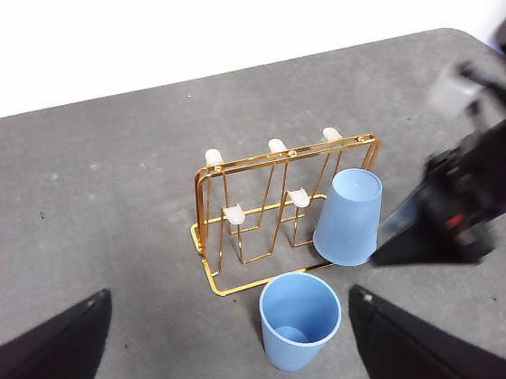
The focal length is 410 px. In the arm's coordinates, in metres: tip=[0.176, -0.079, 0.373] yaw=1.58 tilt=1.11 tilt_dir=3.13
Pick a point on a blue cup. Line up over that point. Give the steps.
Blue cup: at (300, 314)
Going straight down, the gripper lands: below the image
Error right in the image ≈ 0.092 m
Error up in the image ≈ 0.174 m
Image right, in the arm's axes = (cos(yaw), sin(yaw)) = (cos(1.58), sin(1.58)) = (-0.009, 1.000)
Image up, in the arm's axes = (-sin(yaw), cos(yaw)) = (-1.000, -0.009)
Move = error right × image right + error up × image up = 0.092 × (-0.009, 1.000) + 0.174 × (-1.000, -0.009) = (-0.175, 0.090) m
New position = tip + move = (0.176, -0.079) + (-0.175, 0.090) = (0.001, 0.011) m
Length of the move = √((-0.175)² + 0.090²) = 0.197 m
Lined up before the move (within 0.02 m)? 0.197 ≥ 0.02, so no
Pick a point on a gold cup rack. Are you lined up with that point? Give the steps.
Gold cup rack: at (230, 214)
Going straight down, the gripper lands: below the image
Error right in the image ≈ 0.007 m
Error up in the image ≈ 0.242 m
Image right, in the arm's axes = (cos(yaw), sin(yaw)) = (cos(1.58), sin(1.58)) = (-0.009, 1.000)
Image up, in the arm's axes = (-sin(yaw), cos(yaw)) = (-1.000, -0.009)
Move = error right × image right + error up × image up = 0.007 × (-0.009, 1.000) + 0.242 × (-1.000, -0.009) = (-0.242, 0.005) m
New position = tip + move = (0.176, -0.079) + (-0.242, 0.005) = (-0.066, -0.074) m
Length of the move = √((-0.242)² + 0.005²) = 0.242 m
Lined up (within 0.02 m)? 0.242 ≥ 0.02, so no
